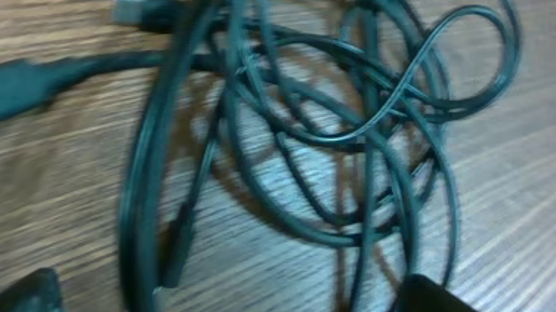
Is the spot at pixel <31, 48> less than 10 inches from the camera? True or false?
True.
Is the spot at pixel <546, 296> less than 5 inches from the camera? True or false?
False.
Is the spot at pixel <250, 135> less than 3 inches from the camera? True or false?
False.
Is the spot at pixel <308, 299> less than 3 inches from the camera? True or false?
False.
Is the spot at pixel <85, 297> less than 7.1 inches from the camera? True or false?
True.
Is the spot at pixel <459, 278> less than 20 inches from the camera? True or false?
True.
